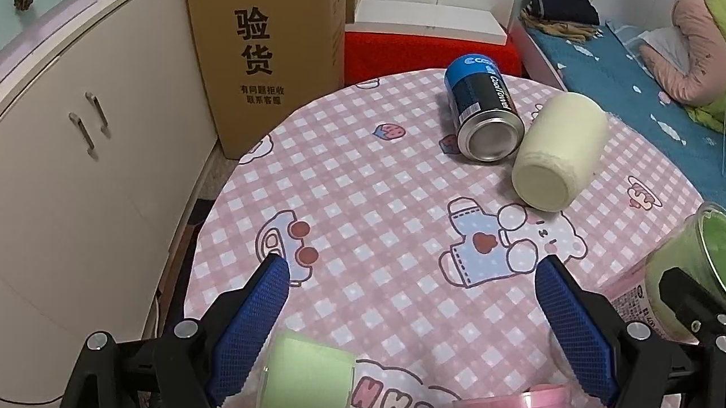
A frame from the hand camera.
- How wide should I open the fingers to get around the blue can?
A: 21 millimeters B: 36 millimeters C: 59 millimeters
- C
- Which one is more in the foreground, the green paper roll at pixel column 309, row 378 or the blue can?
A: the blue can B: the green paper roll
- B
